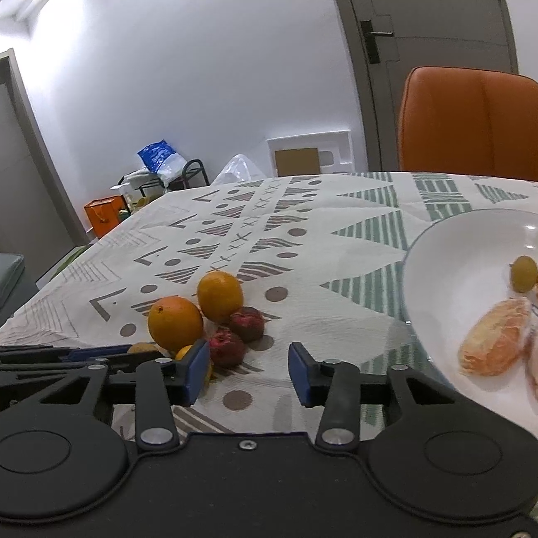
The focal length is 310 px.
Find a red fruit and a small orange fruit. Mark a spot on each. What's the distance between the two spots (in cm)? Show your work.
Red fruit: pixel (247, 322), depth ~ 20.7 cm
Small orange fruit: pixel (219, 290), depth ~ 22.1 cm
Difference across the image ~ 2.9 cm
Depth difference = 22.1 - 20.7 = 1.4 cm
Straight-line distance = sqrt(difference across the image**2 + depth difference**2) = sqrt(2.9**2 + 1.4**2) = 3.2 cm
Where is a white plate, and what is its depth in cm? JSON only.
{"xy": [458, 264], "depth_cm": 19.3}
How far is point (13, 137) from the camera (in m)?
1.834
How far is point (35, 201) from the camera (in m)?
2.162
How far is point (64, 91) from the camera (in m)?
1.856
